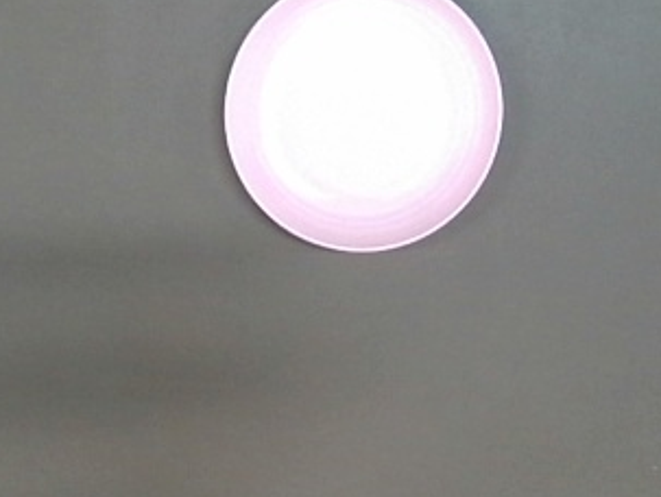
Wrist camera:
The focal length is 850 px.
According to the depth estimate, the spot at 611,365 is twenty-six inches from the camera.
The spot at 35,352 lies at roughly twenty-six inches from the camera.
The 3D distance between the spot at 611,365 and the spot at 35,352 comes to eighteen inches.
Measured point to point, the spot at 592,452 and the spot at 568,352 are three inches apart.
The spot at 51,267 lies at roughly twenty-five inches from the camera.
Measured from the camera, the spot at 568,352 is twenty-six inches away.
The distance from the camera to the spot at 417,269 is twenty-six inches.
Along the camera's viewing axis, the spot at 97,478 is twenty-six inches out.
